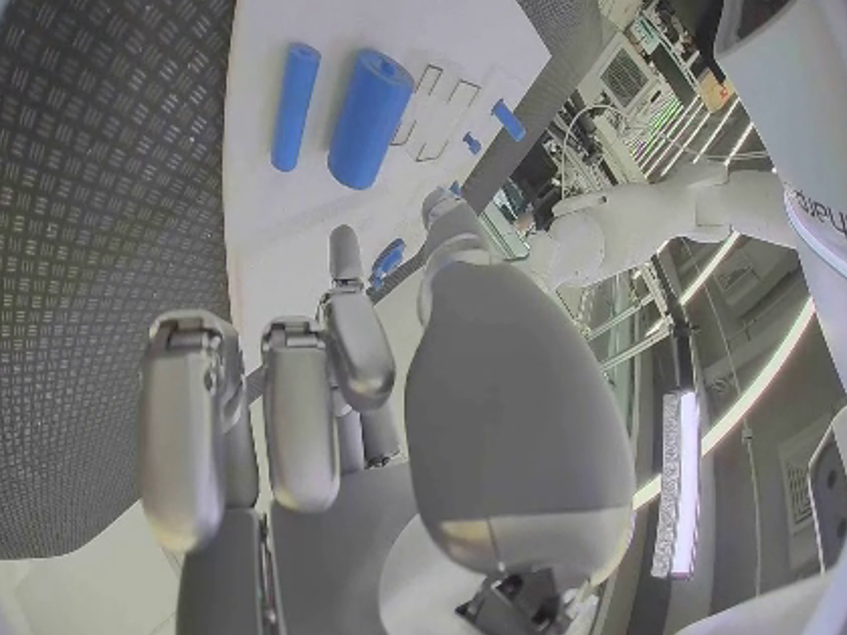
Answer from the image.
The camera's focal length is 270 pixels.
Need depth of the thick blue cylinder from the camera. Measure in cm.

12.6 cm.

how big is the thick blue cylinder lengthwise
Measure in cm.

6.2 cm.

